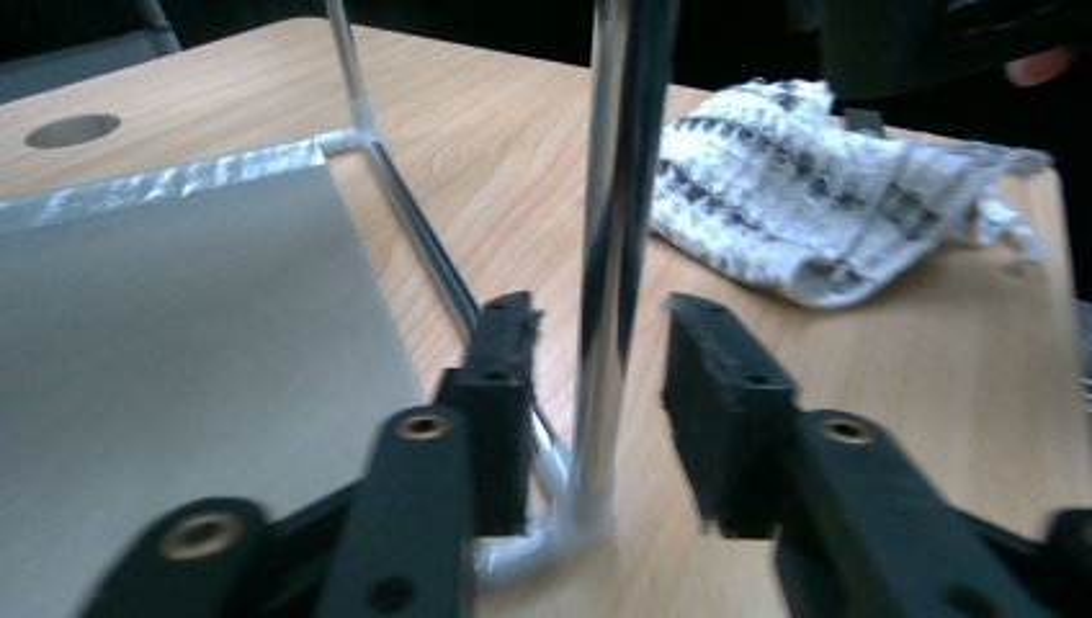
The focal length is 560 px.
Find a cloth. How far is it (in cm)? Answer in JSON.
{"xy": [809, 207], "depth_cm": 22.4}
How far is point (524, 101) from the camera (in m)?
0.37
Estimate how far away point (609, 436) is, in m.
0.11
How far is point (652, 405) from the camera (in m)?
0.18
